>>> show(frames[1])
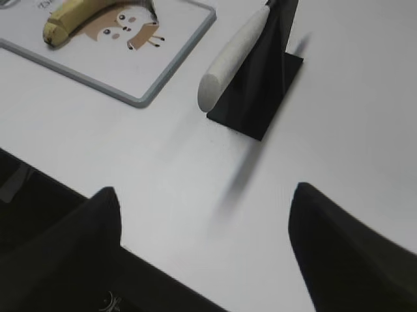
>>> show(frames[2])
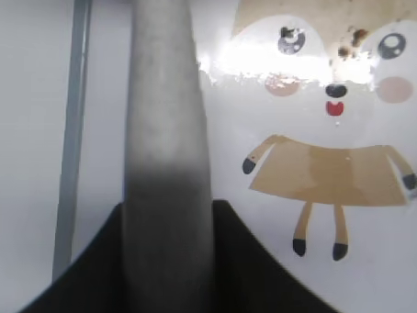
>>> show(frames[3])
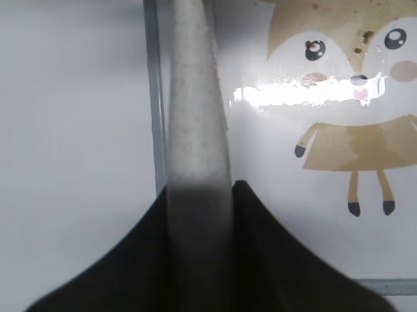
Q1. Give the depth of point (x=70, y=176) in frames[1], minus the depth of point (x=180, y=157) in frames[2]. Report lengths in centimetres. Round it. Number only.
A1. 27

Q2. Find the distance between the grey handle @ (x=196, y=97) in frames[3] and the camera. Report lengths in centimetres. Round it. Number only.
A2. 10

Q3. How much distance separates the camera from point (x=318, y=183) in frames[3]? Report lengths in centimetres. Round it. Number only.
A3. 17

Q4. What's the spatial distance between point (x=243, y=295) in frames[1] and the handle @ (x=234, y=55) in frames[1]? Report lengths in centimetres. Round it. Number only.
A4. 22

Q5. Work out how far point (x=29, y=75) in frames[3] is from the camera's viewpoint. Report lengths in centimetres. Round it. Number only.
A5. 21

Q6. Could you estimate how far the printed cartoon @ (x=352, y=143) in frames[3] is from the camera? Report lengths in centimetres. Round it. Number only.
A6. 16

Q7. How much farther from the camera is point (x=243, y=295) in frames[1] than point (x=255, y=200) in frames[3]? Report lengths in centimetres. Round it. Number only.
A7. 20

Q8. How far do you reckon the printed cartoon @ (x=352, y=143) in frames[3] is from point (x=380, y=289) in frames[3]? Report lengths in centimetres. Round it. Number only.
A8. 7

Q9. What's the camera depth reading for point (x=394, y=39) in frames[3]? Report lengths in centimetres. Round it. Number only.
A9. 16

